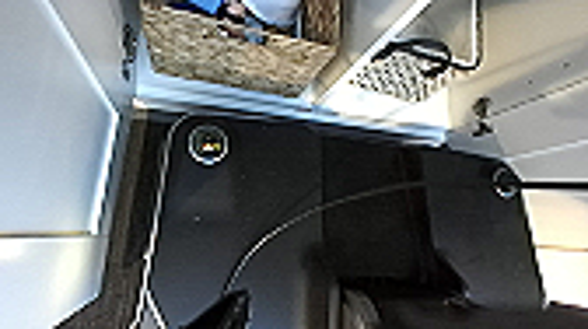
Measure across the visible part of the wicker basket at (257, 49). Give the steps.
Actual size ≈ 31.1 cm
Edge pixels: (152, 49), (334, 49)
Size in pixels = 334 - 152 = 182 px
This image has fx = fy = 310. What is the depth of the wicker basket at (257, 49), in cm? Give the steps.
Depth = focal length × actual size / size in pixels = 310 × 31.1 / 182 = 53.0 cm
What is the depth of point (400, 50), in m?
0.614
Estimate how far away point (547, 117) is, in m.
0.619
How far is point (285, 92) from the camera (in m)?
0.679
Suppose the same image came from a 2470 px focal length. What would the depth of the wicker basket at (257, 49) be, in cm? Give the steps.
Depth = focal length × actual size / size in pixels = 2470 × 31.1 / 182 = 422.1 cm
